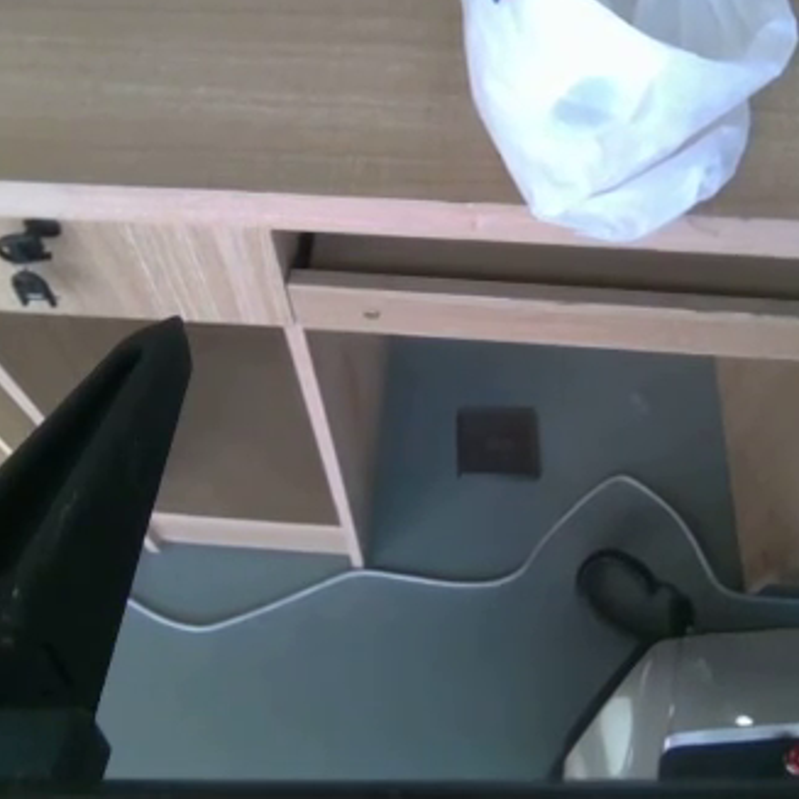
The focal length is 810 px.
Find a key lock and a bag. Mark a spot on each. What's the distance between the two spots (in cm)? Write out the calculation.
Key lock: pixel (18, 248), depth ≈ 49.5 cm
Bag: pixel (621, 142), depth ≈ 38.1 cm
Gap in the image plane ≈ 34.2 cm
Depth gap = 49.5 - 38.1 = 11.4 cm
Distance = sqrt(gap in the image plane^2 + depth gap^2) = sqrt(34.2^2 + 11.4^2) = 36.0 cm
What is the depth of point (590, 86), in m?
0.359
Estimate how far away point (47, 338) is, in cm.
77.3
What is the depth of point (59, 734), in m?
0.070
